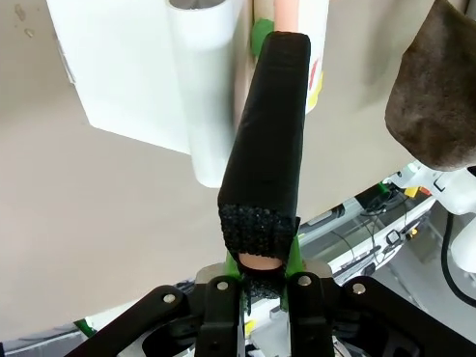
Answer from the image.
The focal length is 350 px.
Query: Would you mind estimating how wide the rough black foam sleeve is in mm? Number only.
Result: 19
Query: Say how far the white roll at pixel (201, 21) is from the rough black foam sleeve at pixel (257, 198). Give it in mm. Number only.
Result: 71
